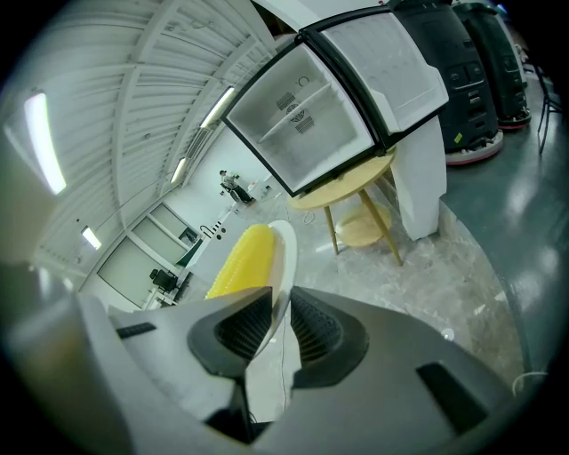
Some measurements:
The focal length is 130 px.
Operator: For this image, determine the depth of the corn at (238, 262).
Robot: I'd estimate 12.5 centimetres.
Operator: I'd like the distance from the camera to the point at (399, 295).
Robot: That's 59.9 centimetres.
Operator: Could you estimate how far the point at (261, 155) is from the camera?
Robot: Approximately 50.7 centimetres.
Operator: depth of the point at (347, 186)
Robot: Its depth is about 43.4 centimetres.
